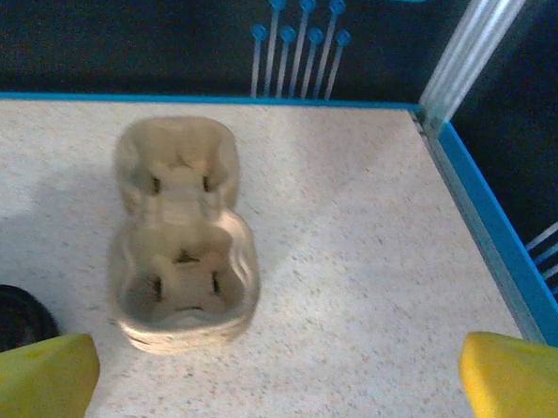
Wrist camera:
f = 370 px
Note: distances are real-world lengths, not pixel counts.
<question>How much distance lies between the point at <27, 143> and the point at <8, 51>, point to point?</question>
<answer>I'd say 0.126 metres.</answer>
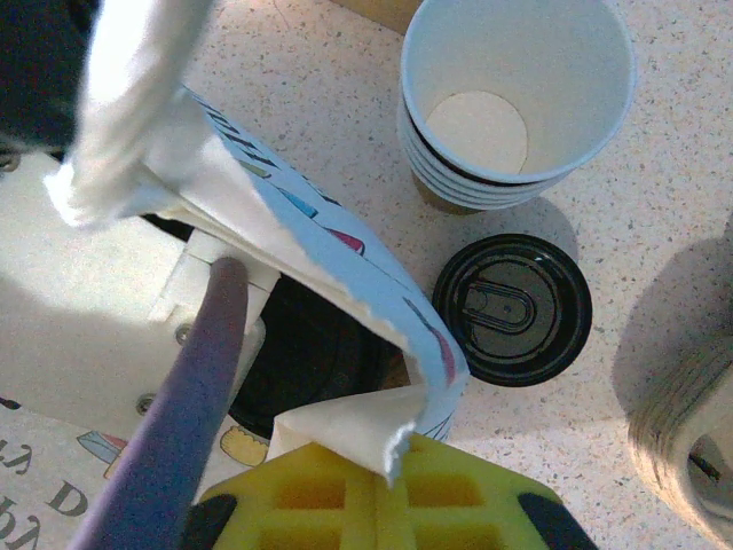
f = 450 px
<question>How much distance lies between the point at <396, 181> and the point at <457, 334>, point to point?</question>
<answer>I'd say 0.113 metres.</answer>
